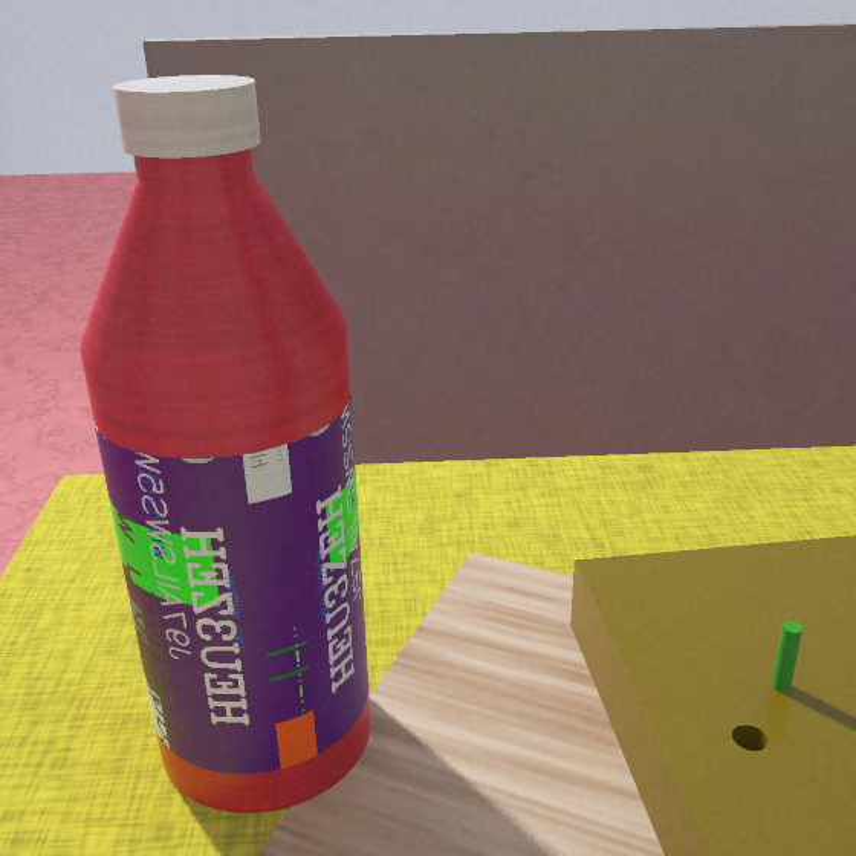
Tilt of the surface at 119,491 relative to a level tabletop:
89°
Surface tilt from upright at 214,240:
27°
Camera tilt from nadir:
63°
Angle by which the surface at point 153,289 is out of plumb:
27°
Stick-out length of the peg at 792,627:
21 millimetres
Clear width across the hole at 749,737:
9 millimetres
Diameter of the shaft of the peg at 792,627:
5 millimetres
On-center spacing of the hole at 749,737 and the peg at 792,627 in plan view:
24 millimetres
